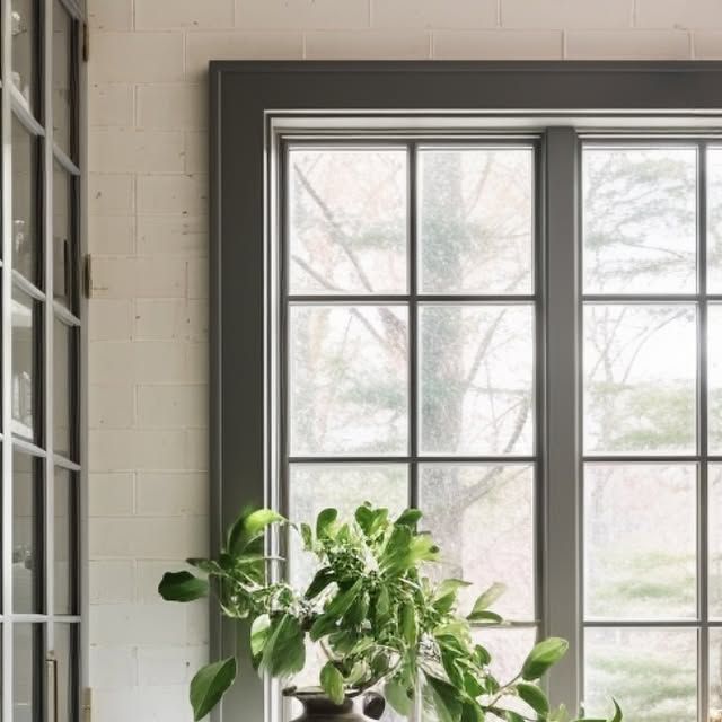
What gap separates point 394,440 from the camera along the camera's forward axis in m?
4.91

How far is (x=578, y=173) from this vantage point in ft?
16.1

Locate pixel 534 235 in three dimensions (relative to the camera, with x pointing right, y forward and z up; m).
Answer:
(0.40, 4.94, 0.29)

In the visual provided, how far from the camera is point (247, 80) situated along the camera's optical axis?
465cm

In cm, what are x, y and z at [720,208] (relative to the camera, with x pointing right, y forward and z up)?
(84, 495, 36)

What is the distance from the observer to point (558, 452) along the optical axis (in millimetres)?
4809

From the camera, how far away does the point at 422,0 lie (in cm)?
470

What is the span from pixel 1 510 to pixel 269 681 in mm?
1348

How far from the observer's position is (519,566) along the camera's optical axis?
16.1 ft

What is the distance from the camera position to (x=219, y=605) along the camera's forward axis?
456 centimetres

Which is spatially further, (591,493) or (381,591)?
(591,493)

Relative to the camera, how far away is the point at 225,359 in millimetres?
4636

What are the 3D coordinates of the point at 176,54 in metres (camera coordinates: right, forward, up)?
(-0.41, 4.69, 0.68)

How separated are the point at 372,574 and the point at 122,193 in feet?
3.51

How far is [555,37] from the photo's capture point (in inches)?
185

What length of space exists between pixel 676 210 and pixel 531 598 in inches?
37.8

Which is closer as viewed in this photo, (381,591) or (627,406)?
(381,591)

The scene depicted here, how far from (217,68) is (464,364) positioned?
898 mm

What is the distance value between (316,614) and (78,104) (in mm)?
1218

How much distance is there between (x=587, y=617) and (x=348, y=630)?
0.91 meters
